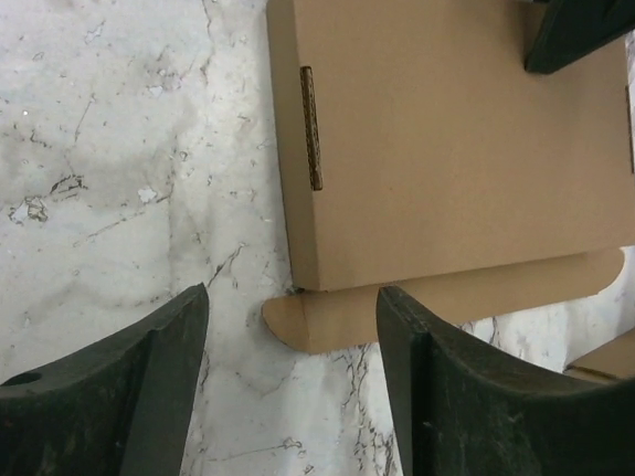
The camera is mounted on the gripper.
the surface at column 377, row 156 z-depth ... 0.182 metres.
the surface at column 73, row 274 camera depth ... 0.169 metres.
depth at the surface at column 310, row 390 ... 0.208 metres.
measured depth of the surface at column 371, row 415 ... 0.221 metres.
